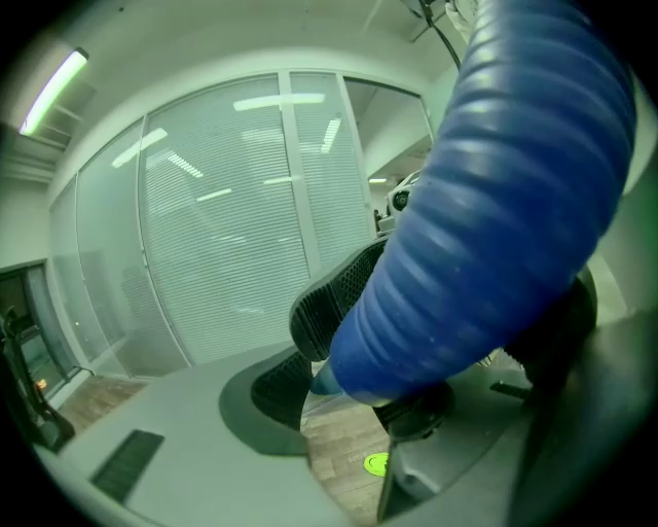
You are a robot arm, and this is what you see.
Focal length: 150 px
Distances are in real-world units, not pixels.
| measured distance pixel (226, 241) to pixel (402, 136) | 293.5 cm. |
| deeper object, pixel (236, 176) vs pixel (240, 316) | Pixel (240, 316). |
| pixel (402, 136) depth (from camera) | 204.9 cm. |
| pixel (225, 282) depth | 92.4 cm. |
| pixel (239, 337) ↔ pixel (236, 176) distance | 113.5 cm. |
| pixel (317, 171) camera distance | 95.8 cm. |
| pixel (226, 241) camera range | 88.8 cm. |
